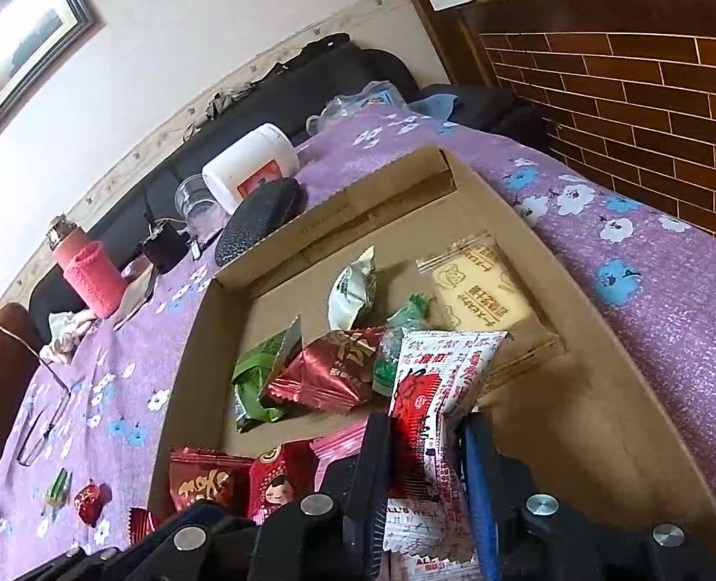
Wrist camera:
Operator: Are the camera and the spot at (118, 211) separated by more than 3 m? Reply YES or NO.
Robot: NO.
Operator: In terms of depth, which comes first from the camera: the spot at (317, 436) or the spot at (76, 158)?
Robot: The spot at (317, 436).
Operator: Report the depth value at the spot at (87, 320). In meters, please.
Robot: Roughly 0.63 m.
